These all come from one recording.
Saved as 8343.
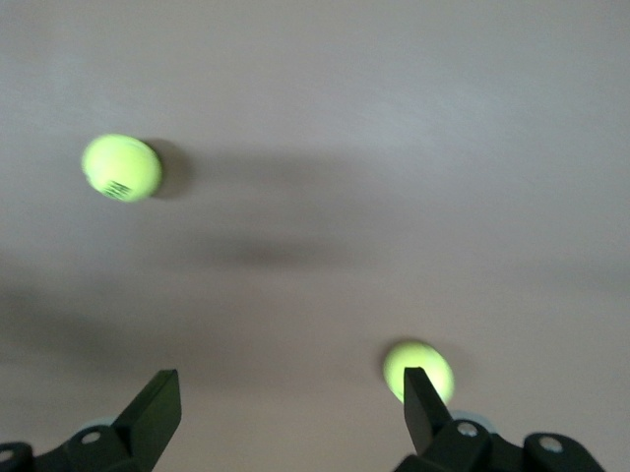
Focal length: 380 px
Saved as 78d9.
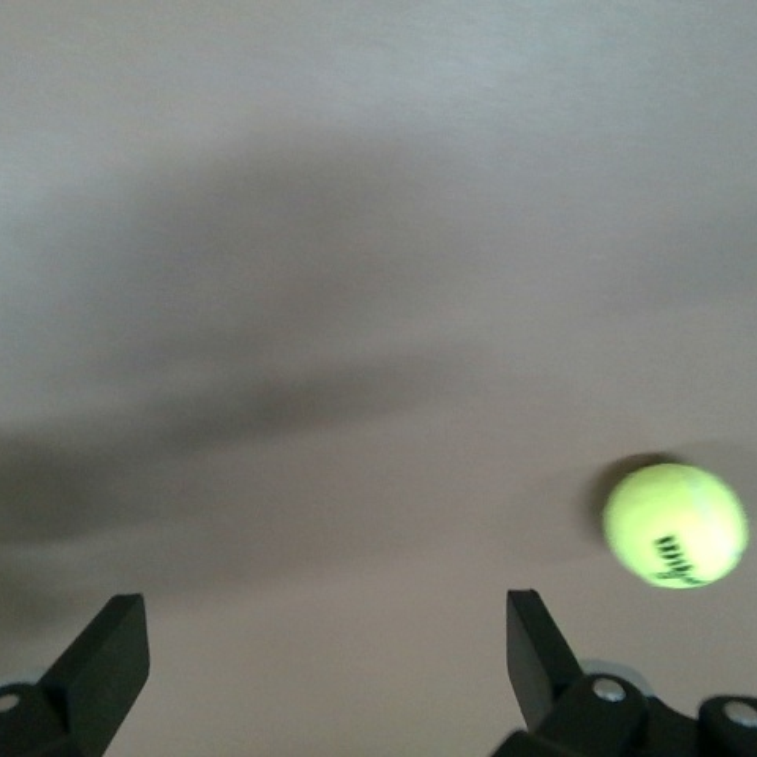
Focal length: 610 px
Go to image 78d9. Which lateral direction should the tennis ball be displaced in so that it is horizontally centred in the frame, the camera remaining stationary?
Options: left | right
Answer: left
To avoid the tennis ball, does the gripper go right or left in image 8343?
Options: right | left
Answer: right
